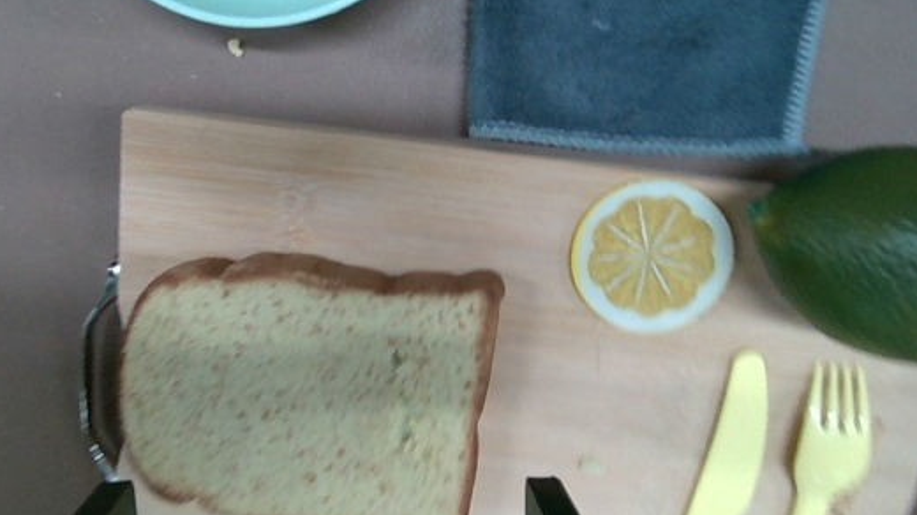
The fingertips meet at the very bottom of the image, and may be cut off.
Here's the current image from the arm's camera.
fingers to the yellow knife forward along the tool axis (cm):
11
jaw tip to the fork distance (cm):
21
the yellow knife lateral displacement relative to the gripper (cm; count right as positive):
15
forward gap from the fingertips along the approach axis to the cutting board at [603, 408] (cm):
11
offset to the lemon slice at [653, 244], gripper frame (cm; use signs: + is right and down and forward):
(11, -5, 9)
